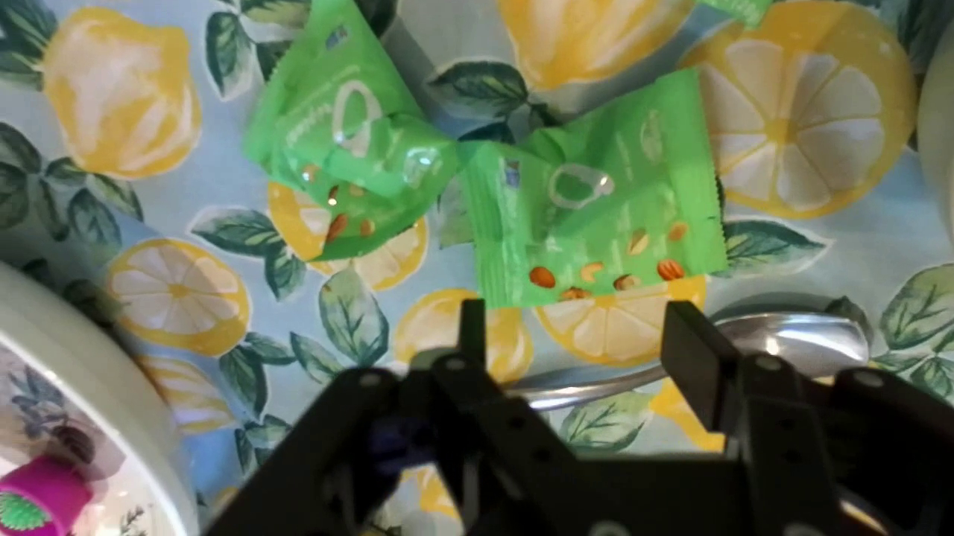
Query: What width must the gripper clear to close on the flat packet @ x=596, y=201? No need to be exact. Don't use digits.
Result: Nine centimetres
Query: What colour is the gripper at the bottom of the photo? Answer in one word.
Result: Black
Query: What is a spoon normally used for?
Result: Eating, stirring or serving food
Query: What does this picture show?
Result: A black gripper is above a lemon-patterned surface with green snack packets, a metal spoon and a white dish holding a pink object.
